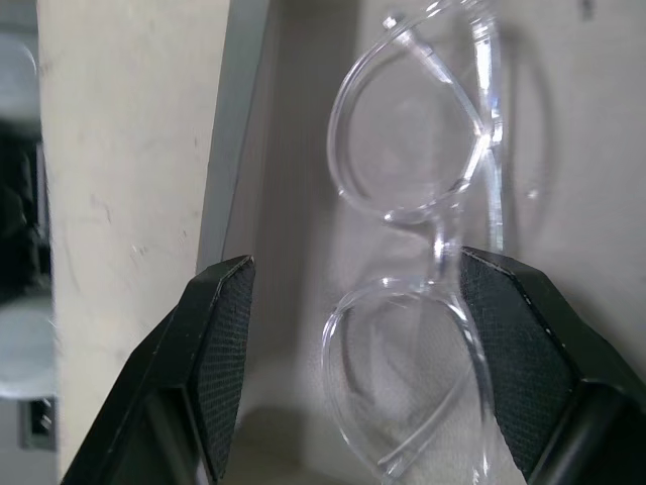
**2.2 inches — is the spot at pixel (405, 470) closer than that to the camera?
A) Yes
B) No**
B

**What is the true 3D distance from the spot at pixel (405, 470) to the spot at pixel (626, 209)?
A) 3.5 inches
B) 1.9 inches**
A

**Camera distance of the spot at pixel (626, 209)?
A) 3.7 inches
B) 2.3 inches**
A

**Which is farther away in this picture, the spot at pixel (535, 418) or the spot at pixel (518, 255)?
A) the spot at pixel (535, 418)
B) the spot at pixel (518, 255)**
B

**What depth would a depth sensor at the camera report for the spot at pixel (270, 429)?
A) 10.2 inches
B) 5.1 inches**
B

